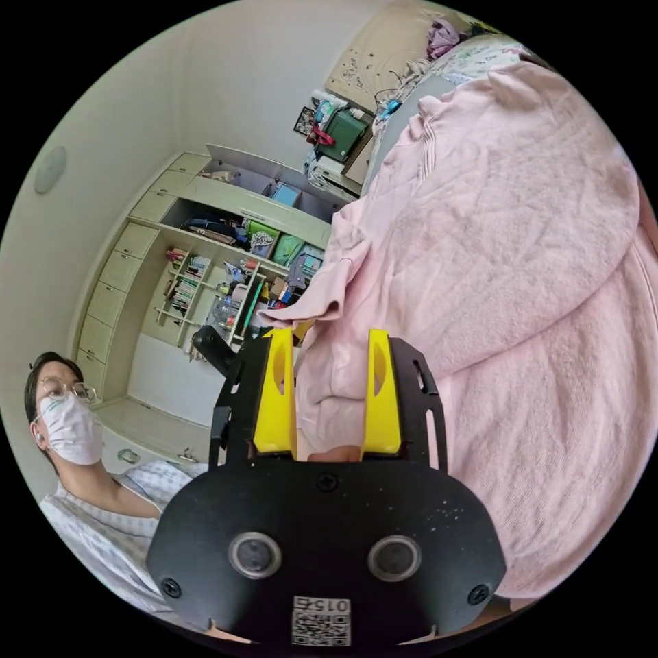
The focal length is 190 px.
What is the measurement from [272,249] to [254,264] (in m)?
0.321

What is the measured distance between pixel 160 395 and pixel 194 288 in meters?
1.674

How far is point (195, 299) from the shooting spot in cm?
233.9

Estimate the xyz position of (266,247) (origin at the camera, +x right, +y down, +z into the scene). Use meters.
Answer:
(-0.804, -1.141, 2.357)

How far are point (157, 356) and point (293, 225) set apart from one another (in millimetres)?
2763

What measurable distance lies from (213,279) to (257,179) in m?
1.730

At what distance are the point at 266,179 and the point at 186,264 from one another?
1.786 m

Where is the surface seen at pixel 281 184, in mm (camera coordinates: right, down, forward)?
(-699, -2261, 2380)

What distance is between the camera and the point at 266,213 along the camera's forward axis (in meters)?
2.275

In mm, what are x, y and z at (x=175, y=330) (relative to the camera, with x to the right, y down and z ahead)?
(-2212, -35, 2298)

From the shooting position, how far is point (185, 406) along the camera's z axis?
2290 millimetres

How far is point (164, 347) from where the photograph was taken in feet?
7.307

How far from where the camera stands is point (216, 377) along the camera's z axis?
98.07 inches

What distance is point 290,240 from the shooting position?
243.1 cm

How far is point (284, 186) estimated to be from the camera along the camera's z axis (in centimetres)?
241.5

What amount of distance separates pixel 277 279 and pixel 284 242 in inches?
21.45

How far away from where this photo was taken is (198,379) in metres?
2.405

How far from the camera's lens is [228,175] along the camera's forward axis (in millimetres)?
2145
